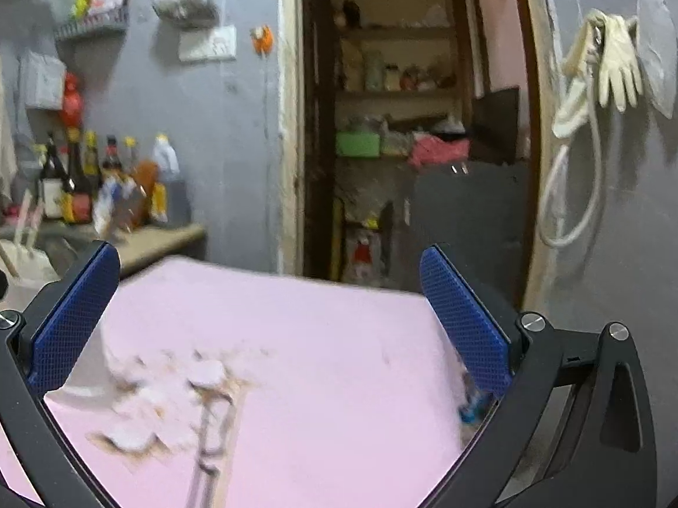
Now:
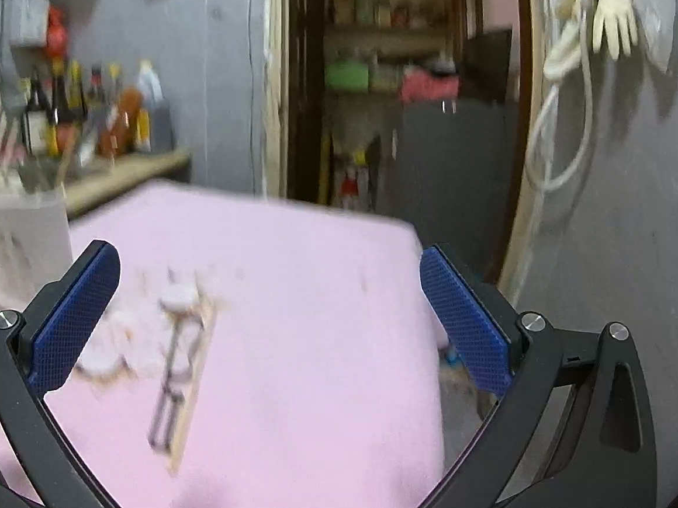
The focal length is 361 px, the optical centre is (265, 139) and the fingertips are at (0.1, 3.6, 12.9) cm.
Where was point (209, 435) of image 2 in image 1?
[245, 504]
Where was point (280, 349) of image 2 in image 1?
[310, 423]
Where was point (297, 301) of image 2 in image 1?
[324, 376]
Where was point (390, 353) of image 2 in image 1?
[415, 423]
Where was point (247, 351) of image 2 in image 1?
[277, 427]
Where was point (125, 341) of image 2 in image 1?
[156, 418]
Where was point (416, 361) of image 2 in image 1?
[439, 427]
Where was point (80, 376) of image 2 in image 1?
[113, 451]
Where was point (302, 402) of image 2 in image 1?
[333, 471]
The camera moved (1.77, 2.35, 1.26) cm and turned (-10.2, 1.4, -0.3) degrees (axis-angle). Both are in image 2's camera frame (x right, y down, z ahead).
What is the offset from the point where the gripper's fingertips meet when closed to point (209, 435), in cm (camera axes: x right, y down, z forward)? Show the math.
Match in image 1: (245, 504)
Lens distortion: too large to triangulate
Depth ≈ 17.1 cm
Right of the camera ≈ -3.6 cm
Down from the camera ≈ 19.0 cm
Offset = (right, down, depth) - fingertips = (-3.6, 19.0, 17.1) - (0.1, 3.6, 12.9) = (-3.7, 15.4, 4.2) cm
Would closing now pinch that exact spot? no
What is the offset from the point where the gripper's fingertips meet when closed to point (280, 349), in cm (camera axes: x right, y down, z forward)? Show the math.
Match in image 1: (310, 423)
Lens distortion: too large to triangulate
Depth ≈ 26.2 cm
Right of the camera ≈ 1.3 cm
Down from the camera ≈ 17.4 cm
Offset = (right, down, depth) - fingertips = (1.3, 17.4, 26.2) - (0.1, 3.6, 12.9) = (1.2, 13.8, 13.3) cm
Would closing now pinch that exact spot? no
